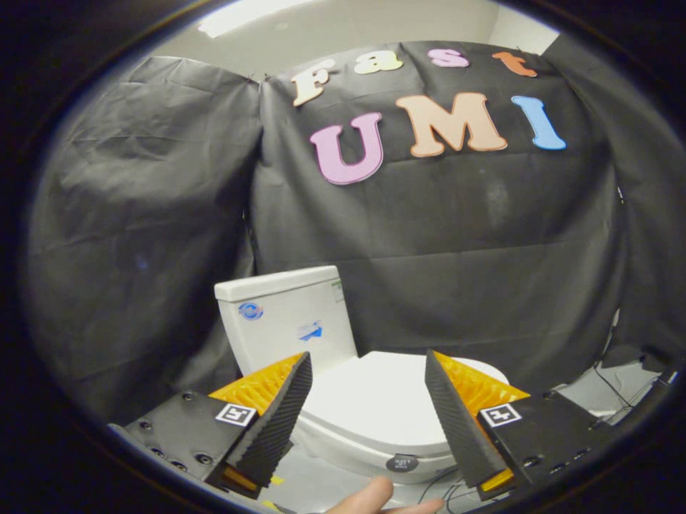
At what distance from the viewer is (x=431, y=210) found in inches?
27.31

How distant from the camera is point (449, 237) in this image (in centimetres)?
67.9

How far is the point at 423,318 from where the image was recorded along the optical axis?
725mm

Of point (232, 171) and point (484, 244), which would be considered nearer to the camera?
point (484, 244)

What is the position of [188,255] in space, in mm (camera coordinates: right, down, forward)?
(-509, -10, 643)

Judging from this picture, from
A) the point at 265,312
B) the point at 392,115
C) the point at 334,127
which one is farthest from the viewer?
the point at 334,127

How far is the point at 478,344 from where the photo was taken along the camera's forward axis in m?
0.64

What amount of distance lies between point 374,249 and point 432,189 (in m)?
0.30

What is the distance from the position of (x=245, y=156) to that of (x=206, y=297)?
2.154ft

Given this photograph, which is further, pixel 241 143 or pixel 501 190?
pixel 241 143

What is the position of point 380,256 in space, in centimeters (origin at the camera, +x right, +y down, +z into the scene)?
(12.5, -0.2, 77.5)

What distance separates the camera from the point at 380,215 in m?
0.76

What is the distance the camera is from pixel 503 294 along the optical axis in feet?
2.02

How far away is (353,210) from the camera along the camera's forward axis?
0.80m

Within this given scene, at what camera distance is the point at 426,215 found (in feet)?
2.31

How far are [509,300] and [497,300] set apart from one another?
42 millimetres

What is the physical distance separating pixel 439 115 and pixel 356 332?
37.52 inches

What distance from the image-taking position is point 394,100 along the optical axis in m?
0.66

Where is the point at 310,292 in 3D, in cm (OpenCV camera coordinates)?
(-8.4, 10.1, 58.3)

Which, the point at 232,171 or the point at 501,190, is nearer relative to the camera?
the point at 501,190

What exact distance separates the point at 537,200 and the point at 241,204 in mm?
1110

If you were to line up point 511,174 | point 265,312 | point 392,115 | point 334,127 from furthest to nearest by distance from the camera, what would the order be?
point 334,127 > point 392,115 > point 511,174 > point 265,312

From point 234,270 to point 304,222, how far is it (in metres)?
0.35
